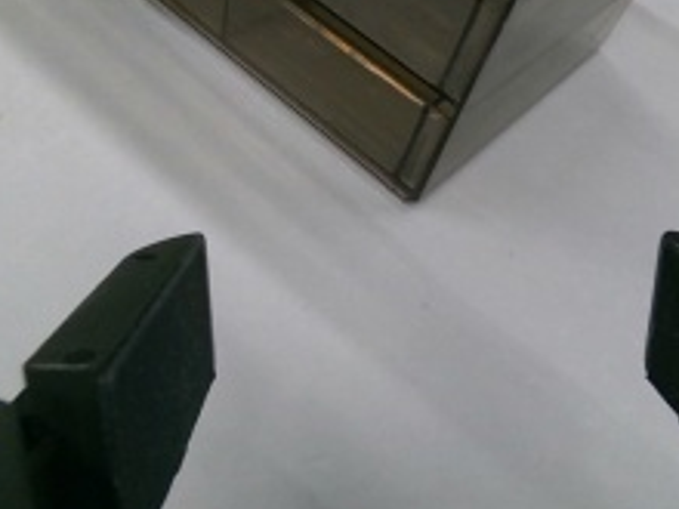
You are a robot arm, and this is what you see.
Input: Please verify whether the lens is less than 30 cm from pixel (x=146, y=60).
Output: yes
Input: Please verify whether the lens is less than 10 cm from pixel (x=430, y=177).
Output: no
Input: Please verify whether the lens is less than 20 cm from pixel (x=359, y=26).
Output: yes
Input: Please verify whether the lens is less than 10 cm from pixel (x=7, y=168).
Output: no
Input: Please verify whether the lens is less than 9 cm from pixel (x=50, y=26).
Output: no
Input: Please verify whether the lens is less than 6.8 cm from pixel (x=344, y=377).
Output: no
